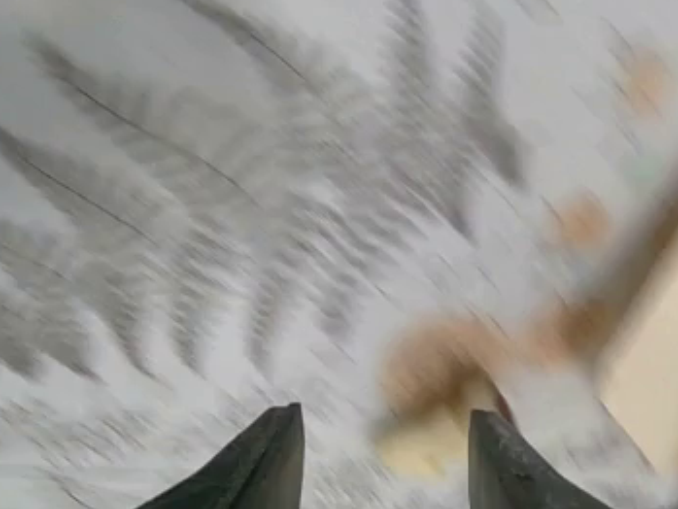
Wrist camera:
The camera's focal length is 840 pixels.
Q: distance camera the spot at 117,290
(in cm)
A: 20.4
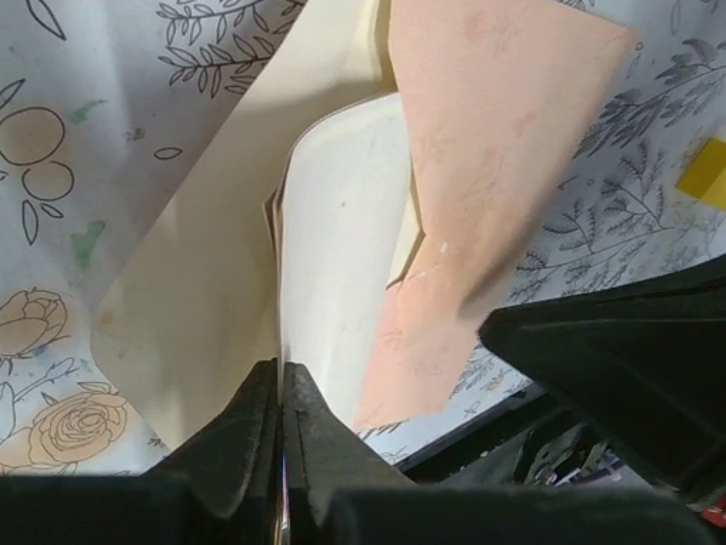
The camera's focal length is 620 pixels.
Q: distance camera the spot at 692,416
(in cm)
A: 20.9
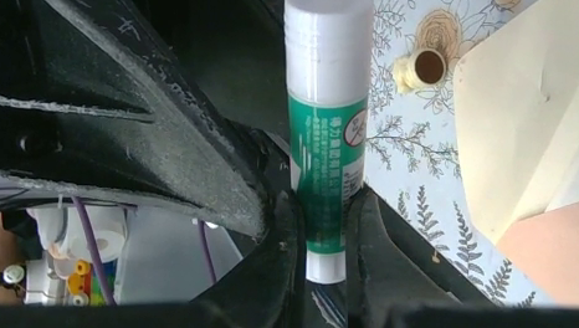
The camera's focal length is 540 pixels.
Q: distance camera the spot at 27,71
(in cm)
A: 14.4
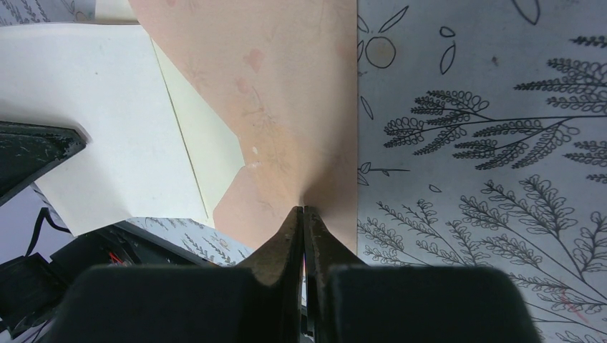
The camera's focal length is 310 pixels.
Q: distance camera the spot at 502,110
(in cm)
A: 8.1
